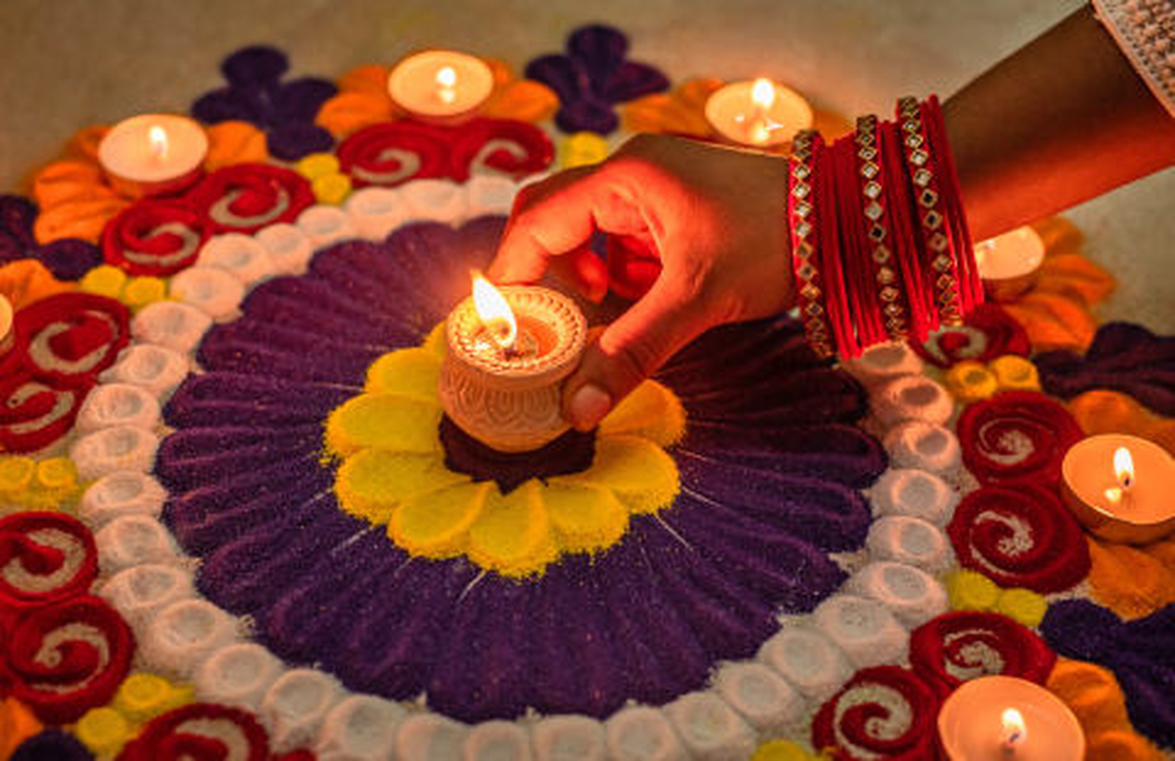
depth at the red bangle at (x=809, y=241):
502 mm.
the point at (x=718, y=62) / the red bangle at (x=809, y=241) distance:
224 mm.
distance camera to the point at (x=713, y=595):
497 mm.
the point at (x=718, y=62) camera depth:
708 mm.
